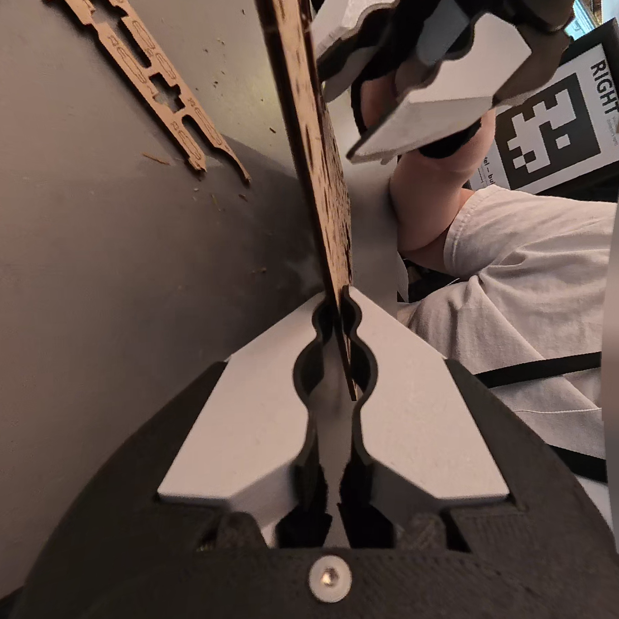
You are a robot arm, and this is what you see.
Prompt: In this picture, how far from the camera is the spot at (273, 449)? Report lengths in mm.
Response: approx. 72 millimetres

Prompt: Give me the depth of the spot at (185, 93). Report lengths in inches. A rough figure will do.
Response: approx. 7 inches

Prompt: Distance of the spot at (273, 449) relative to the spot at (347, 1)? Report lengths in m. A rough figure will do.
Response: approx. 0.14 metres

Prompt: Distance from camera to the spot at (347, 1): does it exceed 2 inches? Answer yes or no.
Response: yes

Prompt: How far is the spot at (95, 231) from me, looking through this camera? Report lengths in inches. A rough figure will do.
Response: approx. 5 inches

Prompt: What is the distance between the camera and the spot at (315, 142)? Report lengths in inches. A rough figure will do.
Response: approx. 4 inches

